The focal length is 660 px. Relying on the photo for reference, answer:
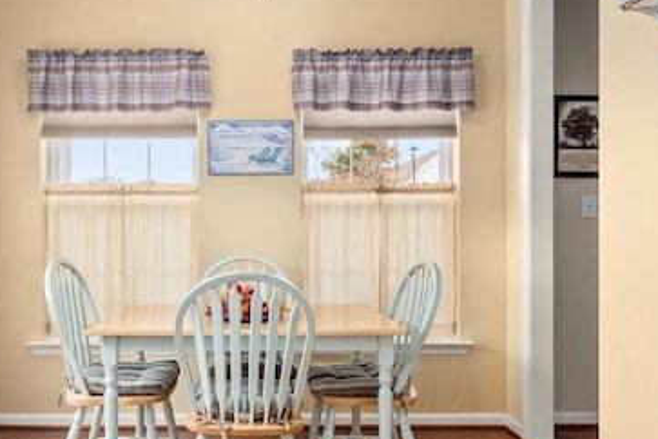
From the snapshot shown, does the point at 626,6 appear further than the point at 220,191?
No

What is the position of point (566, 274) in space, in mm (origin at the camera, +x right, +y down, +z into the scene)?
(1341, 319, 3990)

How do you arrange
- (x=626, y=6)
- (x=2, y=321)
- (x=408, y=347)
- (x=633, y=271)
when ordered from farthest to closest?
(x=2, y=321) → (x=408, y=347) → (x=633, y=271) → (x=626, y=6)

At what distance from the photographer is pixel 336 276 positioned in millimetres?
3837

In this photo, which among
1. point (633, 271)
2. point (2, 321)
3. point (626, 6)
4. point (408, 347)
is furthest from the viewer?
point (2, 321)

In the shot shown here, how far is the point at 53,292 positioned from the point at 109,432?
580mm

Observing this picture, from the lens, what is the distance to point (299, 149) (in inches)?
149

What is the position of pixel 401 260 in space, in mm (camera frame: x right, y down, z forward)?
(405, 236, 3891)

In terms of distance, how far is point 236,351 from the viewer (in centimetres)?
219

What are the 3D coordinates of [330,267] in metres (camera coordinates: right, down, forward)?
(0.00, 0.28, 3.83)

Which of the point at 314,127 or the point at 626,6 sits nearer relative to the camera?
the point at 626,6

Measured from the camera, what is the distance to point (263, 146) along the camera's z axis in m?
3.75

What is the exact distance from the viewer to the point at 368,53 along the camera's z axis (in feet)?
12.4

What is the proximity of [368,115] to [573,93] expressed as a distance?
1.17 metres

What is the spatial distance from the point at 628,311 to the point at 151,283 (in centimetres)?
278

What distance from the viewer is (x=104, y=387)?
255 cm

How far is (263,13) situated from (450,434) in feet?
8.49

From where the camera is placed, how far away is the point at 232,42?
375 centimetres

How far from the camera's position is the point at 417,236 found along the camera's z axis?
391cm

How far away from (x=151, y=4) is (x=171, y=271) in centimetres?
152

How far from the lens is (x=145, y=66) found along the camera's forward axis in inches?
142

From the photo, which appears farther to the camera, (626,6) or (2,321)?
(2,321)

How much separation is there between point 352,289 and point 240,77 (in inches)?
54.1
